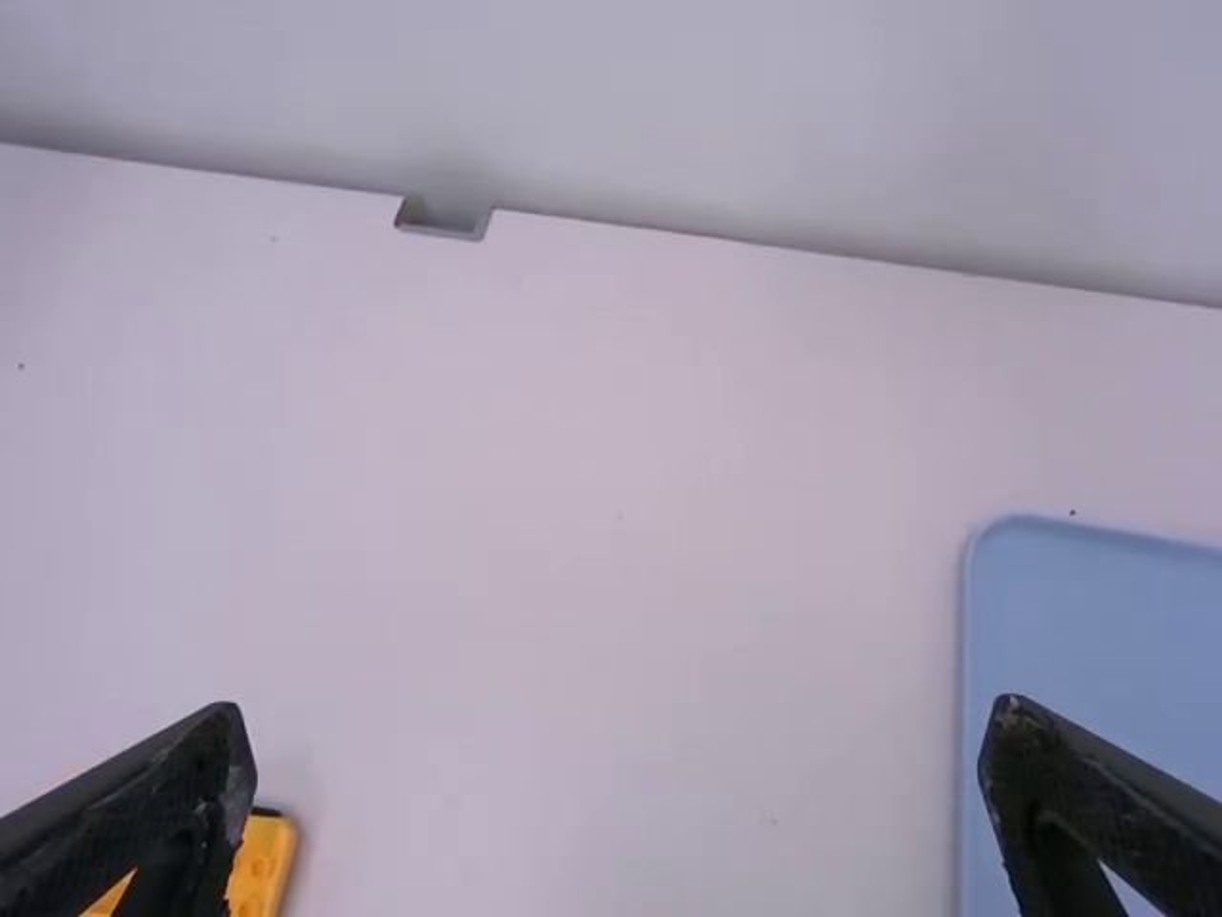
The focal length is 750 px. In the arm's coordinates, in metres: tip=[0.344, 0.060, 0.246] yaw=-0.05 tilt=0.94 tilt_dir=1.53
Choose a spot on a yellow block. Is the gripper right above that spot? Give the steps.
Yellow block: pixel (270, 841)
Going straight down, the gripper lands at: (633, 826)
Offset right in the picture ≈ -0.159 m
Offset up in the picture ≈ -0.007 m
Picture right, in the arm's axes = (cos(yaw), sin(yaw)) = (cos(-0.05), sin(-0.05)) = (0.999, -0.050)
Picture up, in the arm's axes = (-sin(yaw), cos(yaw)) = (0.050, 0.999)
Move = offset right · picture right + offset up · picture up = -0.159 · (0.999, -0.050) + (-0.007) · (0.050, 0.999) = (-0.159, 0.001) m
Goal = tip + move = (0.344, 0.060) + (-0.159, 0.001) = (0.185, 0.061) m
Length of the move = √((-0.159)² + 0.001²) = 0.159 m
Lined up (within 0.02 m)? 0.159 ≥ 0.02, so no
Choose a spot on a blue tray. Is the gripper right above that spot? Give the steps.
Blue tray: pixel (1096, 621)
Going straight down, the gripper lands at: (633, 826)
Offset right in the picture ≈ 0.240 m
Offset up in the picture ≈ 0.093 m
Picture right, in the arm's axes = (cos(yaw), sin(yaw)) = (cos(-0.05), sin(-0.05)) = (0.999, -0.050)
Picture up, in the arm's axes = (-sin(yaw), cos(yaw)) = (0.050, 0.999)
Move = offset right · picture right + offset up · picture up = 0.240 · (0.999, -0.050) + 0.093 · (0.050, 0.999) = (0.244, 0.081) m
Goal = tip + move = (0.344, 0.060) + (0.244, 0.081) = (0.588, 0.141) m
Length of the move = √(0.244² + 0.081²) = 0.257 m
Lined up (within 0.02 m)? 0.257 ≥ 0.02, so no
